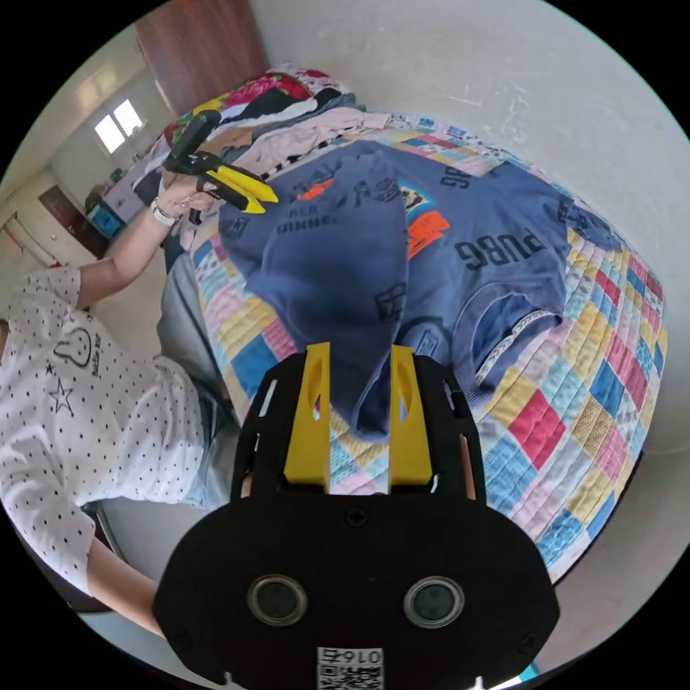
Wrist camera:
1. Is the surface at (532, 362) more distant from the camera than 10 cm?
yep
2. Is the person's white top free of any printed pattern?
No, the white top is printed with dots and other designs.
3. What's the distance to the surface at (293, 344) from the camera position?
26.0 cm
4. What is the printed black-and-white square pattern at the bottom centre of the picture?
A QR code
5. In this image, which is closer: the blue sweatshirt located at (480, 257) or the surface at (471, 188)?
the blue sweatshirt located at (480, 257)
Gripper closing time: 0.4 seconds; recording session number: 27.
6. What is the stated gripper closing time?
The stated gripper closing time is 0.4 seconds.
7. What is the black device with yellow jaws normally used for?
Gripping and picking up objects
